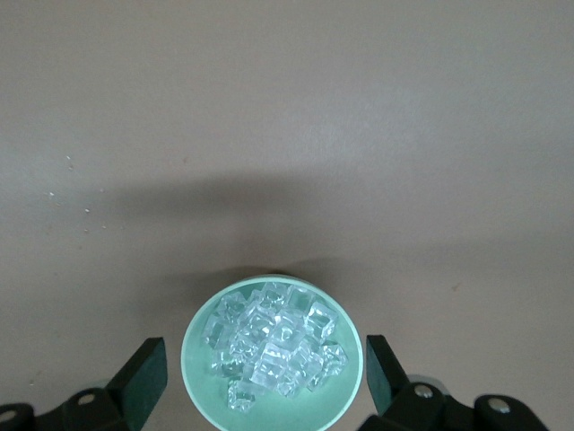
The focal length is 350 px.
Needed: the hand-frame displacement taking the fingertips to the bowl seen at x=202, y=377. 5.7 cm to the left; 7.9 cm down; 10.0 cm forward.
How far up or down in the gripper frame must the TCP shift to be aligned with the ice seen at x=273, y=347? 5.8 cm down.
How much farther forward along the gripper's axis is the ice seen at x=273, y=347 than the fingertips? Roughly 11.0 cm.
